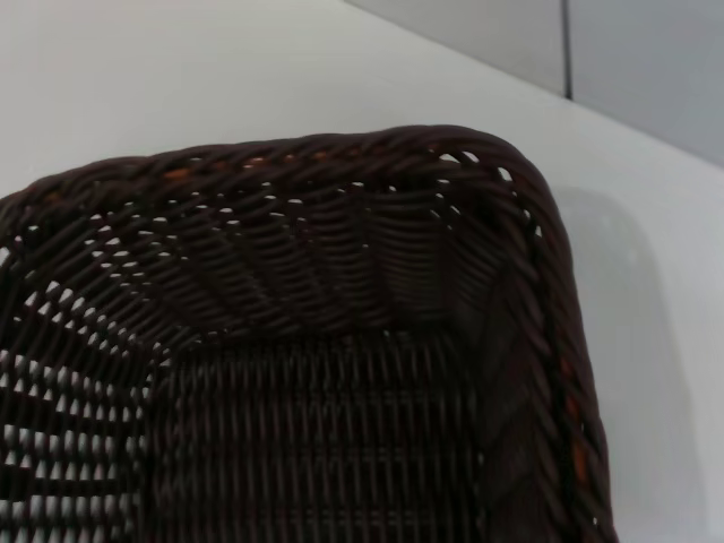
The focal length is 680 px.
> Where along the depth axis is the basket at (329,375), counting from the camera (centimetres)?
29.7cm
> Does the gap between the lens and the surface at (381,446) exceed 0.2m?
yes
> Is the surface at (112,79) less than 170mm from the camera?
no
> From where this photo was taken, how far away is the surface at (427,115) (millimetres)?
345mm
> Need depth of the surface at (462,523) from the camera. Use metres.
0.262m
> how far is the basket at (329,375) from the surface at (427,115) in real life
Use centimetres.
14.0cm
